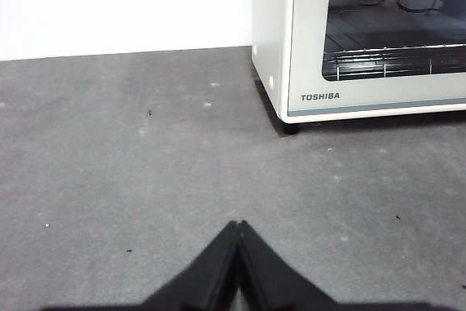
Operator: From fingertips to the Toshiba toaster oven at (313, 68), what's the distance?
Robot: around 29.0cm
